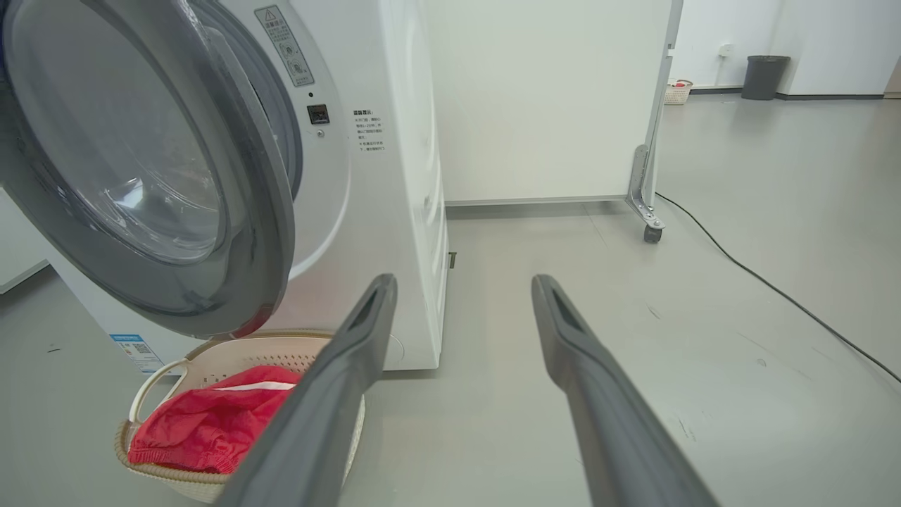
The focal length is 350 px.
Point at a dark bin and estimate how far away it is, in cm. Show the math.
Position in the image: (768, 65)
Opposite edges: (746, 74), (780, 80)
Apparent size = sqrt((780 - 746)^2 + (80 - 74)^2) = 35 px
True size ≈ 22.5 cm
Depth = focal length * true size / apparent size = 350 * 22.5 / 35 = 225.0 cm
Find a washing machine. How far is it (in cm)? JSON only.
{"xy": [148, 141], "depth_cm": 42.4}
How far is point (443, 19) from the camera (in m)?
0.810
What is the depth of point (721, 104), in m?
2.308
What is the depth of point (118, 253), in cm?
44.3
